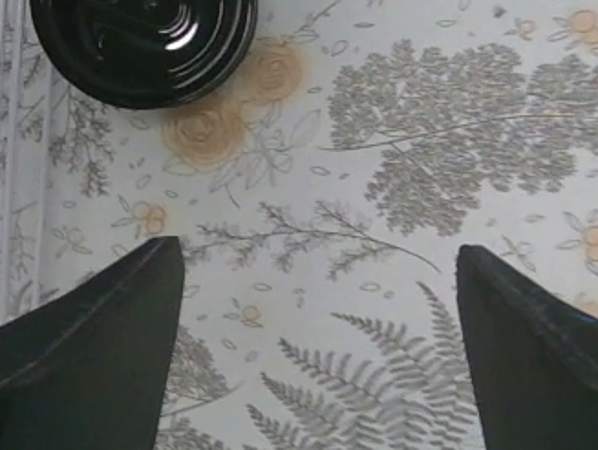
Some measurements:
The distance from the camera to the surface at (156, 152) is 34.3 cm.
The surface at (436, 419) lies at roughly 34.6 cm from the camera.
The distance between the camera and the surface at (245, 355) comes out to 35.4 cm.
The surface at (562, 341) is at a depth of 9.1 cm.
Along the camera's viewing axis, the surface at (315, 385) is 35.1 cm out.
